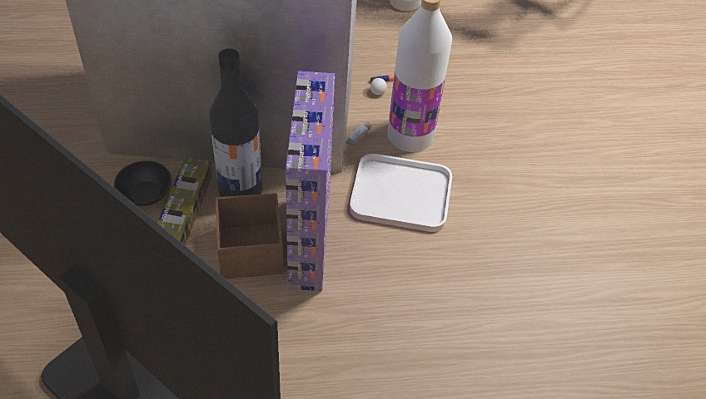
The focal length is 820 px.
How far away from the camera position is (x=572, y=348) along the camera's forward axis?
1250mm

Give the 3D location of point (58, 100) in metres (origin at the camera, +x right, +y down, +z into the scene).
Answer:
(-0.553, -0.187, 1.535)

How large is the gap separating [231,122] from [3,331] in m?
0.461

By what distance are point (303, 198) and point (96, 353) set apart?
0.339 metres

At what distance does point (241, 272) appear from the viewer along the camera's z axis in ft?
4.233

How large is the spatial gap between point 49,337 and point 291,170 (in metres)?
0.467

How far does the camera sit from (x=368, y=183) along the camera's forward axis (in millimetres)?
1438

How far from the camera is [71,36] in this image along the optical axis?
165.2cm

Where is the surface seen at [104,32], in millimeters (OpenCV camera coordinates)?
(-378, -254, 1243)

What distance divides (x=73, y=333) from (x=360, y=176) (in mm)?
543

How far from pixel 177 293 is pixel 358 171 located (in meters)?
0.701

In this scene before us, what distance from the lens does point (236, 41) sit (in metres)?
1.238

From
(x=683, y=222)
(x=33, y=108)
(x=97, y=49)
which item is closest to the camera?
(x=97, y=49)

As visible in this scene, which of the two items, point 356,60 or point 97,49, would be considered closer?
point 97,49

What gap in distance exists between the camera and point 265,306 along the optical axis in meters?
1.270

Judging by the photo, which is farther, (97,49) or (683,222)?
(683,222)

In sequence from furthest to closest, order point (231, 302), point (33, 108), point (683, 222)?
1. point (33, 108)
2. point (683, 222)
3. point (231, 302)

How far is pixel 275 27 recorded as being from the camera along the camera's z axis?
1211mm

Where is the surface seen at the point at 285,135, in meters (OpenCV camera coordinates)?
(-0.114, -0.110, 1.387)

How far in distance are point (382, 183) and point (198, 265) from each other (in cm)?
77.1

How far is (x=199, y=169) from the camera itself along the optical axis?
1391 millimetres

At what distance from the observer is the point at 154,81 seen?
4.311 feet

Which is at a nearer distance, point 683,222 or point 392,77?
point 683,222
